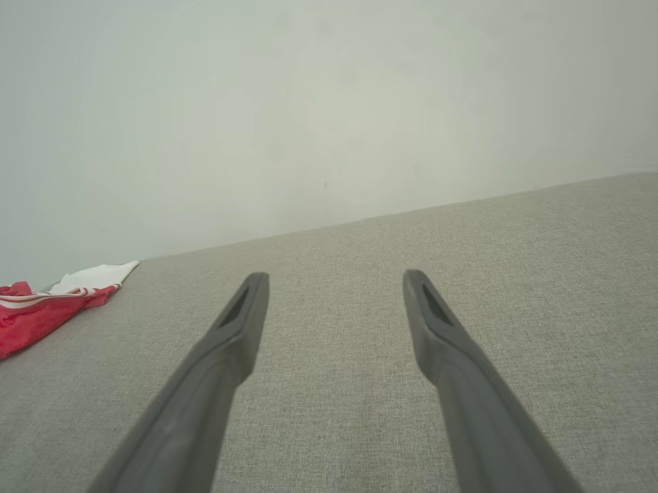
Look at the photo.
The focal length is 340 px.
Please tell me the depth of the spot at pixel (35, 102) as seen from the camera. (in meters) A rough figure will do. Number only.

0.70

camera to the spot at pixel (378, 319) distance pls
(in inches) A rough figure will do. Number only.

11

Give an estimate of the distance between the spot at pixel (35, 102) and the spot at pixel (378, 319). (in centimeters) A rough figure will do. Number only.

86

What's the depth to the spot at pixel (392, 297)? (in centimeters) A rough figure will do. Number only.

29

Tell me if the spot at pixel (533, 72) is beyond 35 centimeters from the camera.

yes

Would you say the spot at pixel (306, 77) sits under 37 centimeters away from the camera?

no

